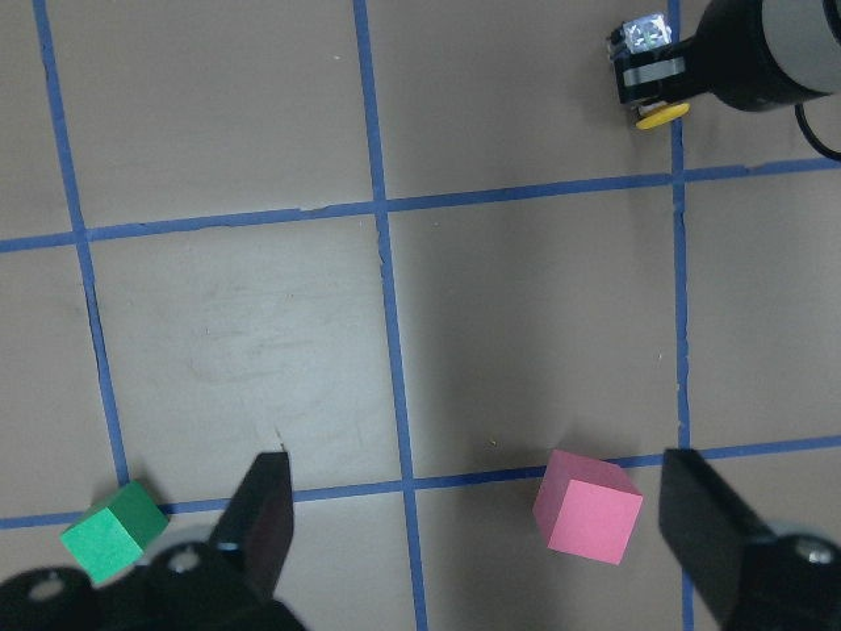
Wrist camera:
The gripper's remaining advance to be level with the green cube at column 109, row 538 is 0.276 m.
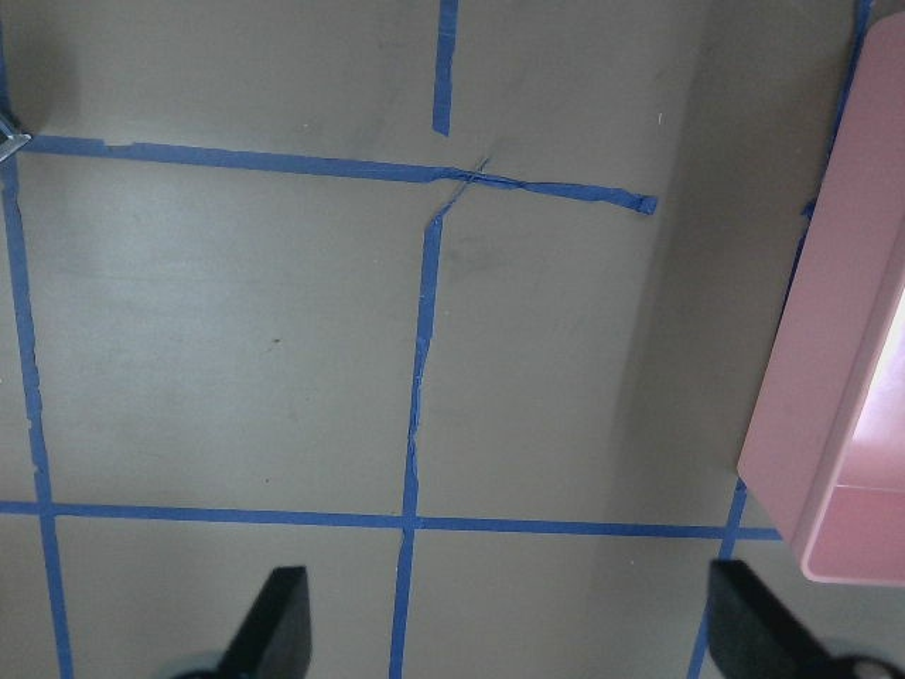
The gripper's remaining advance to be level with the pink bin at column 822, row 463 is 0.205 m.
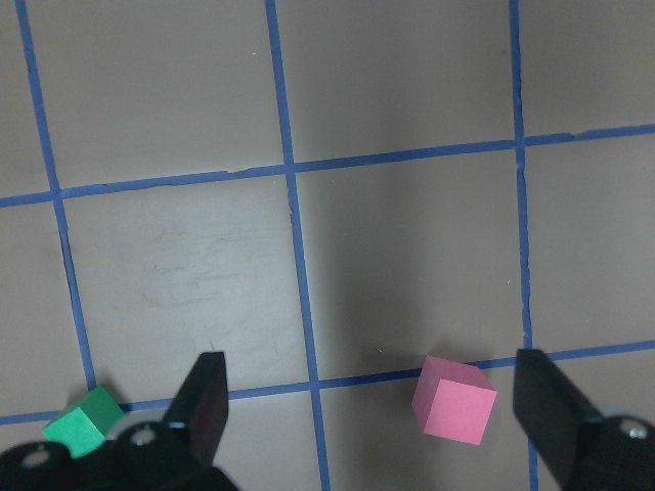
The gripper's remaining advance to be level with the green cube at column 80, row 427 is 0.272 m.
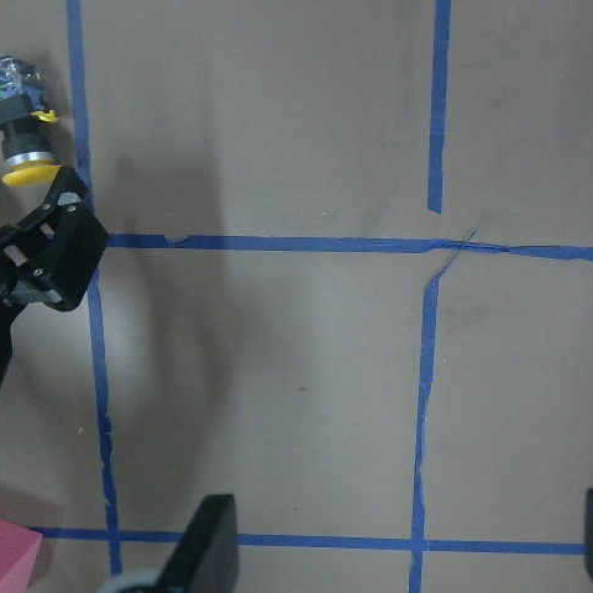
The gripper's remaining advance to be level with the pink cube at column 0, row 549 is 0.250 m.
